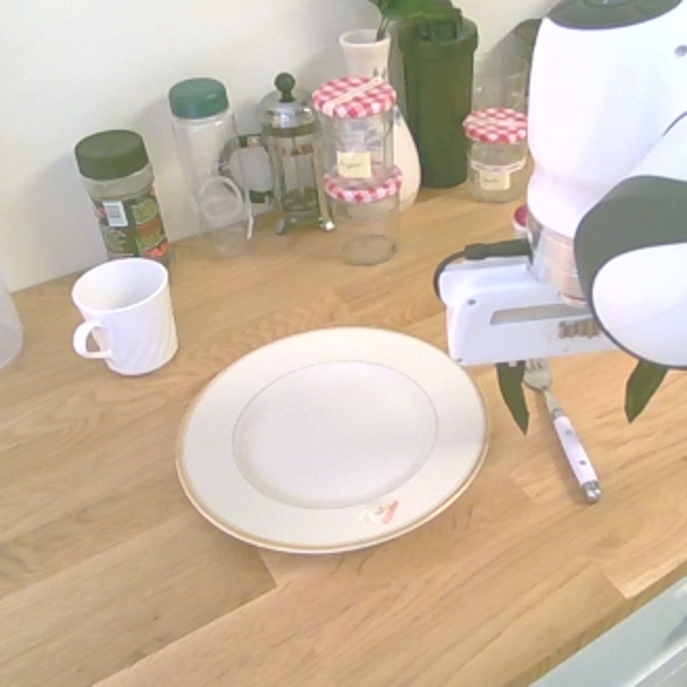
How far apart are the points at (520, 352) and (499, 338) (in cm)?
2.2
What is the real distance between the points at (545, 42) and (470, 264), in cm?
15.9
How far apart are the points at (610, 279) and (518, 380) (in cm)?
24.6
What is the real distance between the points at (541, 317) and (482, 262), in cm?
5.7
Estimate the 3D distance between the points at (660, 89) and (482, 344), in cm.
22.0
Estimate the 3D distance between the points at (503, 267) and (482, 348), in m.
0.065
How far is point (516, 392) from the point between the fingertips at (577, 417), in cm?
7.3
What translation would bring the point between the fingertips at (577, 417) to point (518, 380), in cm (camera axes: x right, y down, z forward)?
-5.2, -3.5, -5.3
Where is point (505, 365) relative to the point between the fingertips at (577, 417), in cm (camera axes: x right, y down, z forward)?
-6.2, -4.7, -6.6
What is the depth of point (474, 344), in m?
0.562
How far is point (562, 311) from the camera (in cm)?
55.0
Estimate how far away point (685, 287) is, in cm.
34.4
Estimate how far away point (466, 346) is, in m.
0.563
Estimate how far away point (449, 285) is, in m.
0.542
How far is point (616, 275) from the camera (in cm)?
36.2
